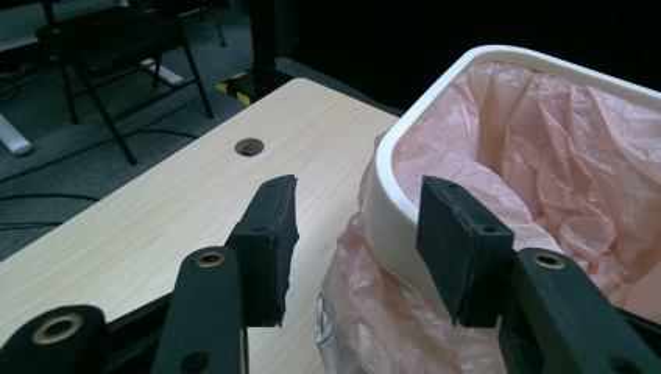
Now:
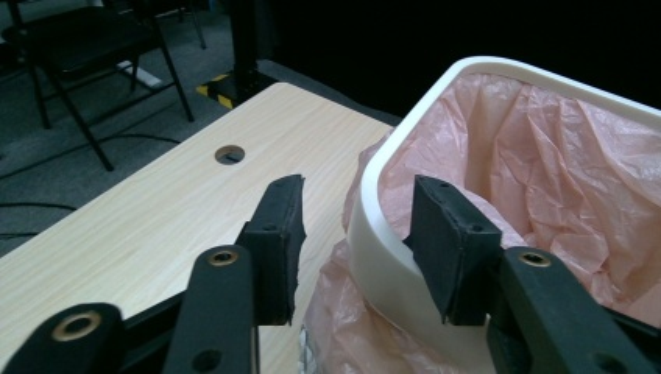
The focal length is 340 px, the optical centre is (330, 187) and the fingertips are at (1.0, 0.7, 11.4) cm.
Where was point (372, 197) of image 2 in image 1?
[387, 168]
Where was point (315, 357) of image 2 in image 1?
[331, 320]
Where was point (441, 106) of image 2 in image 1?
[454, 91]
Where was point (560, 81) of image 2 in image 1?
[571, 69]
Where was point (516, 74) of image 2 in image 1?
[527, 61]
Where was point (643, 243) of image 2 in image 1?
[650, 225]
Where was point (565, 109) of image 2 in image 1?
[575, 96]
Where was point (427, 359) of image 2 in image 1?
[435, 315]
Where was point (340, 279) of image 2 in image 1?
[356, 248]
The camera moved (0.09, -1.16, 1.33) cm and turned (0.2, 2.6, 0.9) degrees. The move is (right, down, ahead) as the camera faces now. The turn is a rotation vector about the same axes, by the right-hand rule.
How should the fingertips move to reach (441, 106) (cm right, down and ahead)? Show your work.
Match in image 1: (454, 91)
Lens distortion: small
Corrected for the turn = (454, 91) rotated by (-0.2, -2.6, -0.9) degrees = (435, 92)
Disparity in y = 92 - 106 = -14 px
Pixels from centre = 92 - 187 = -95 px
Depth = (focal length · move down - pixels from centre · move ahead) / disparity = (340 · (-1.16) - (-95) · 1.33) / (-14) = (-394.4 - (-126.35)) / (-14) = -268.05 / (-14) = 19.1 cm
Right of the camera = (x - centre x) · depth / focal length = (441 - 330) · 19.1 / 340 = 6.2 cm
Down from the camera = (y - centre y) · depth / focal length = (106 - 187) · 19.1 / 340 = -4.6 cm
Offset = (right, down, depth) - fingertips = (6.2, -4.6, 19.1) - (1.0, 0.7, 11.4) = (5.2, -5.3, 7.7) cm
Between the fingers? no
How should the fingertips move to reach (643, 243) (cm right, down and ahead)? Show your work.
Match in image 1: (650, 225)
Lens distortion: small
Corrected for the turn = (650, 225) rotated by (-0.2, -2.6, -0.9) degrees = (623, 220)
Disparity in y = 220 - 243 = -23 px
Pixels from centre = 220 - 187 = 33 px
Depth = (focal length · move down - pixels from centre · move ahead) / disparity = (340 · (-1.16) - 33 · 1.33) / (-23) = (-394.4 - 43.89) / (-23) = -438.29 / (-23) = 19.1 cm
Right of the camera ≈ 17.8 cm
Down from the camera ≈ 3.2 cm
Offset = (right, down, depth) - fingertips = (17.8, 3.2, 19.1) - (1.0, 0.7, 11.4) = (16.8, 2.5, 7.7) cm
Between the fingers? no
